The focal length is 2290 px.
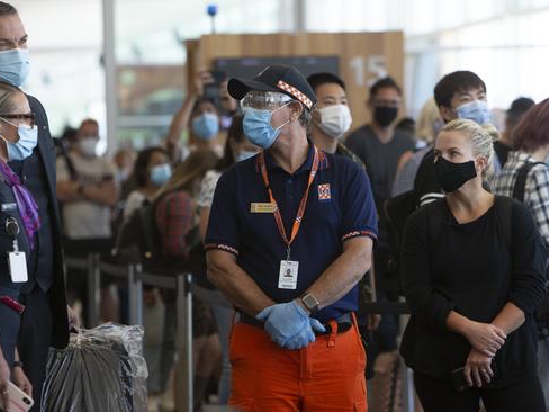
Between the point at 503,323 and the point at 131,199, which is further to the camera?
the point at 131,199

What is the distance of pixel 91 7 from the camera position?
107 ft

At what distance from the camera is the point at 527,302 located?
790cm

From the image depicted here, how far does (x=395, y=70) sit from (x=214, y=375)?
19.1 feet

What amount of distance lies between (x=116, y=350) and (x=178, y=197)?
563 centimetres

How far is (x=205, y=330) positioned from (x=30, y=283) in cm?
619

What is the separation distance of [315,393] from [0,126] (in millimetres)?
1287

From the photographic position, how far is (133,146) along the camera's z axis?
1124 inches

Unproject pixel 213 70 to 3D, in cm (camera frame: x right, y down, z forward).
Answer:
(-45, -100, 1695)

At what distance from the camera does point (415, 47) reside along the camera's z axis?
90.6 ft

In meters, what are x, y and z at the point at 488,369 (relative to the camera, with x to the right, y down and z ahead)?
(0.73, 0.56, 7.82)

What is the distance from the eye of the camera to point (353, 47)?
19592 mm

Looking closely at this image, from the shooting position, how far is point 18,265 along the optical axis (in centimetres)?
700

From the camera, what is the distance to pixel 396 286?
1046cm

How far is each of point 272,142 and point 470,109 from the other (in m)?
2.73

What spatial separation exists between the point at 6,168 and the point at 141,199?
9.24m

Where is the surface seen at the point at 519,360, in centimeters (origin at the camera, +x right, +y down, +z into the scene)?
(85, 54, 796)

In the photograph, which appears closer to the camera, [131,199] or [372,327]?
[372,327]

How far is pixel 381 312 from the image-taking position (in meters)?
9.40

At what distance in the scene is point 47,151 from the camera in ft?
25.4

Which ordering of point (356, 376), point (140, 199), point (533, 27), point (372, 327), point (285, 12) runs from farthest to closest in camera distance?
1. point (285, 12)
2. point (533, 27)
3. point (140, 199)
4. point (372, 327)
5. point (356, 376)

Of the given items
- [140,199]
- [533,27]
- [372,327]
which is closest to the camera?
[372,327]
